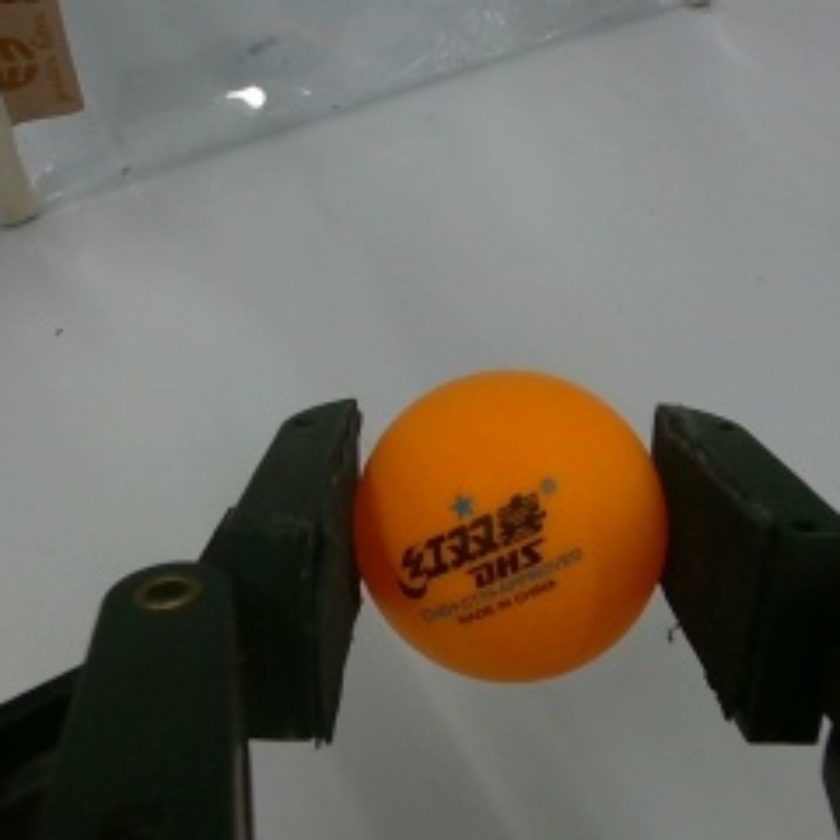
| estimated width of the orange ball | 3.2 cm |
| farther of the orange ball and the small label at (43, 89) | The small label |
